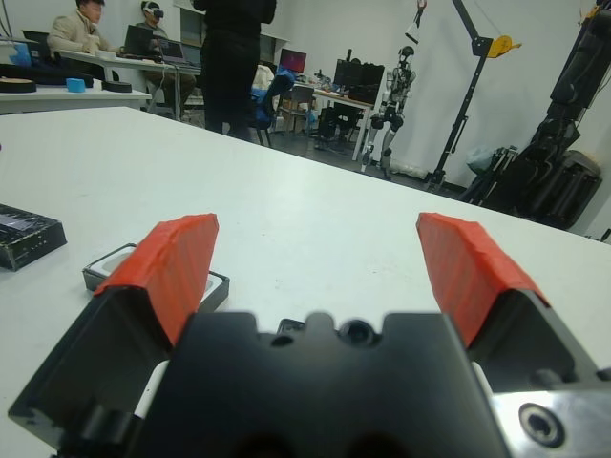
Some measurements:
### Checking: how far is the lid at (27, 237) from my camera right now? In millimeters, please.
About 239 millimeters.

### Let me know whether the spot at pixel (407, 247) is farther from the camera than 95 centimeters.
no

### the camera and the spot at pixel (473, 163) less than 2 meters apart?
no

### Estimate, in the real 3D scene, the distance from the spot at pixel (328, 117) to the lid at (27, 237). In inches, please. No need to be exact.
Estimated: 163 inches.

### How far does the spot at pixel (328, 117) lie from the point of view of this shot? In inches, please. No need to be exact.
About 155 inches.

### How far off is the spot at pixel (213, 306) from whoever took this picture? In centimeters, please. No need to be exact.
I'd estimate 24 centimeters.

